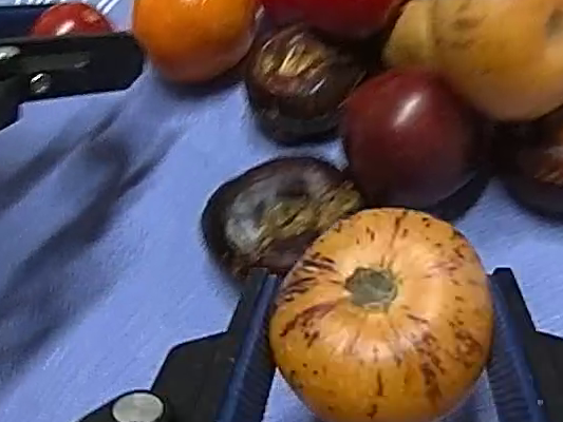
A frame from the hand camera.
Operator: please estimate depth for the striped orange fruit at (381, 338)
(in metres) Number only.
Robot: 0.097
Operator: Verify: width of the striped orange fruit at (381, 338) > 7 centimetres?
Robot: No
